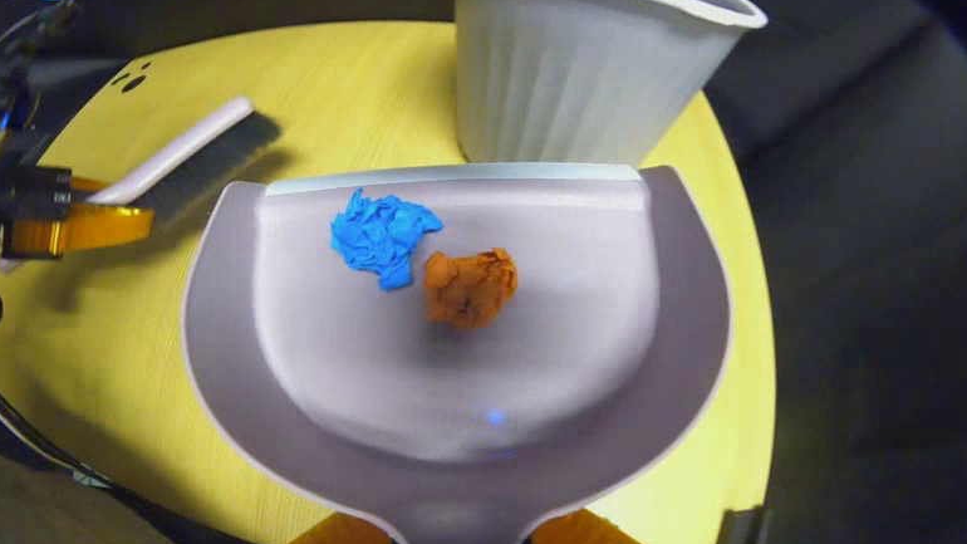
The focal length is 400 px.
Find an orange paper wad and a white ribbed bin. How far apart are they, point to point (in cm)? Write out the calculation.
Orange paper wad: pixel (470, 285), depth ≈ 16.5 cm
White ribbed bin: pixel (583, 47), depth ≈ 17.5 cm
Gap in the image plane ≈ 17.1 cm
Depth gap = 17.5 - 16.5 = 1.0 cm
Straight-line distance = √(gap in the image plane² + depth gap²) = √(17.1² + 1.0²) = 17.1 cm
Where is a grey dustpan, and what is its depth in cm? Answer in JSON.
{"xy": [457, 386], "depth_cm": 15.9}
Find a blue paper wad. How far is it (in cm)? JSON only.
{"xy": [382, 236], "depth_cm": 17.1}
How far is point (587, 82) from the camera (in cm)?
20.3
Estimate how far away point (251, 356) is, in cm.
15.4
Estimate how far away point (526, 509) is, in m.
0.112
